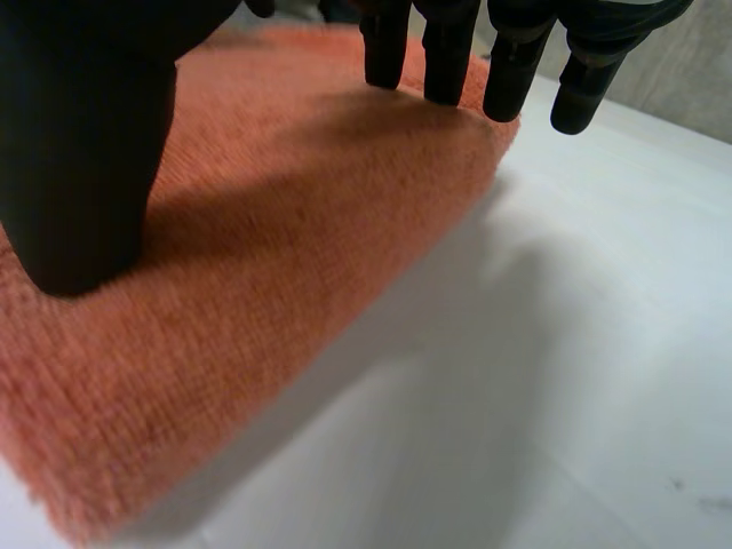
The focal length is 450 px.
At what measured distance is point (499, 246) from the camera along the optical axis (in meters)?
0.197

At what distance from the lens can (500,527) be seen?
0.099 m

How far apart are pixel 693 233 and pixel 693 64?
0.374 metres

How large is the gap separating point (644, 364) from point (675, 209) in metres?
0.170

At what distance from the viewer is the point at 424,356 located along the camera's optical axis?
0.449ft

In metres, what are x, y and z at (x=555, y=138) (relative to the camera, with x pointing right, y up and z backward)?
(0.151, 0.103, -0.349)

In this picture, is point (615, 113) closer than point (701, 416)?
No

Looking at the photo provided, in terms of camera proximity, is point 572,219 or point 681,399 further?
point 572,219

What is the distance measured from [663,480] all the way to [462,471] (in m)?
0.055

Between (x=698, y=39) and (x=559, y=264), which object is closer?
(x=559, y=264)

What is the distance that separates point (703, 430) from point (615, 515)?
50mm

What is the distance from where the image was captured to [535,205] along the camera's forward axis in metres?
0.239

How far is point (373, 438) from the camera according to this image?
11.1 cm

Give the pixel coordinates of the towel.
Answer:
[264, 263]

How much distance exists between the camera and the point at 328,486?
100 mm

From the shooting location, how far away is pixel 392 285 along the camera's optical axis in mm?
163

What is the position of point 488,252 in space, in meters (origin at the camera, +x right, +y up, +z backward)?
(0.054, 0.008, -0.191)

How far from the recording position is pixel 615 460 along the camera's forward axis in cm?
11.9
